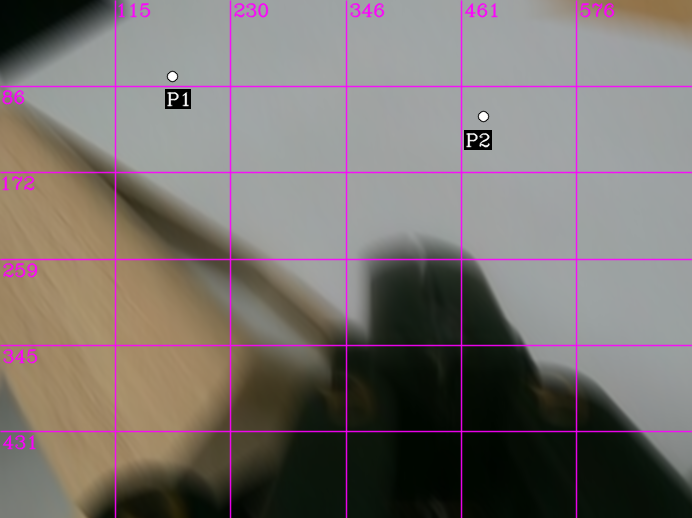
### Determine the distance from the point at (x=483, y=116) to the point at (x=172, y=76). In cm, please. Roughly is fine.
Approx. 20cm

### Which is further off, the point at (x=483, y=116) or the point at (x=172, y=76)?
The point at (x=172, y=76)

